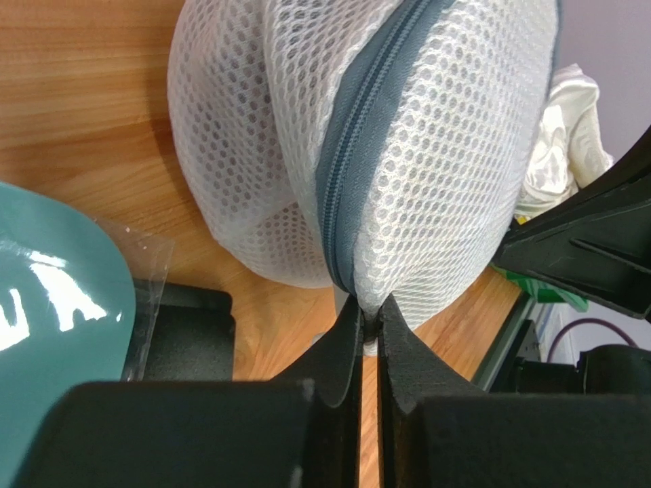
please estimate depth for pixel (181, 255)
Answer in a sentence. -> Pixel (181, 255) appears at a camera distance of 18.6 cm.
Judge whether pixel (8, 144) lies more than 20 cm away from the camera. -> no
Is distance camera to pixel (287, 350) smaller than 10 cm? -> no
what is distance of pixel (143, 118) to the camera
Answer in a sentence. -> The camera is separated from pixel (143, 118) by 17.9 cm.
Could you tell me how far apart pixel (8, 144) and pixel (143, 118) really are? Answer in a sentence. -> A string stretched from pixel (8, 144) to pixel (143, 118) would measure 4.6 cm.
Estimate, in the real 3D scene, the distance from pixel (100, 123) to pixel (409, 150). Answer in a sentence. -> The segment joining pixel (100, 123) and pixel (409, 150) has a length of 11.7 cm.
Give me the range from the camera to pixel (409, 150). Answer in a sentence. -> In camera coordinates, pixel (409, 150) has a depth of 11.0 cm.
